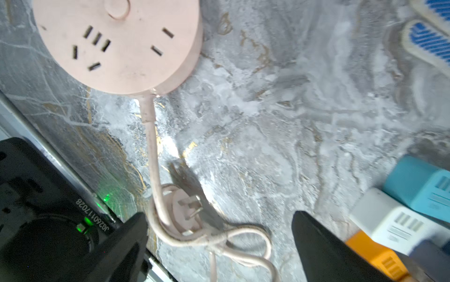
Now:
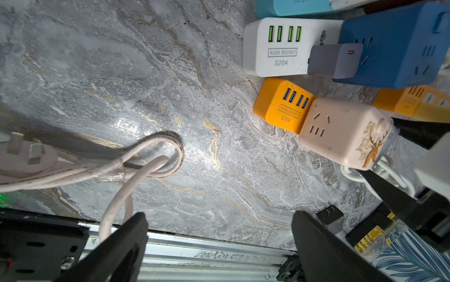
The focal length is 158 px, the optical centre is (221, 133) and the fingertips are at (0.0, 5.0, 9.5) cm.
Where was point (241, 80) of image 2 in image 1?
[342, 219]
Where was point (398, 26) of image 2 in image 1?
out of view
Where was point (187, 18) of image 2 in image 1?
[336, 165]
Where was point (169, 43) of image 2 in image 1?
[313, 173]
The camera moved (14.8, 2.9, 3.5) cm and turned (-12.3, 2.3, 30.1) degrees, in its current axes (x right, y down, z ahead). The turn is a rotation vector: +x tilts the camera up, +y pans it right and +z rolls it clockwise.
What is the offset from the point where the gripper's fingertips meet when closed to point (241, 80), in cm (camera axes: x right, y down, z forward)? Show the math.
In image 1: (342, 219)
Lens distortion: small
Without the rotation = (342, 219) rotated by (12.3, -2.3, -30.1) degrees = (344, 116)
Disparity in x = 344 - 241 = 103 px
Pixels from centre = 344 - 221 = 123 px
Depth = (focal length * move right - pixels from centre * move ahead) / disparity = (158 * 14.8 - 123 * 3.5) / 103 = (2338.4 - 430.5) / 103 = 1907.9 / 103 = 18.5 cm
Right of the camera: about 2.3 cm
Down from the camera: about -5.9 cm
From the fingertips = (right, down, depth) - fingertips = (2.3, -5.9, 18.5) - (0.0, 5.0, 9.5) = (2.3, -10.9, 9.0) cm
Would the fingertips close on that exact spot? no
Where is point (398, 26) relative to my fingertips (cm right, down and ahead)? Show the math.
In image 1: out of view, so can't triangulate
Estimated depth: about 12.6 cm
Right of the camera: about 14.3 cm
Down from the camera: about -8.0 cm
From the fingertips = (right, down, depth) - fingertips = (14.3, -8.0, 12.6) - (0.0, 5.0, 9.5) = (14.3, -13.0, 3.1) cm
Would the fingertips close on that exact spot? no
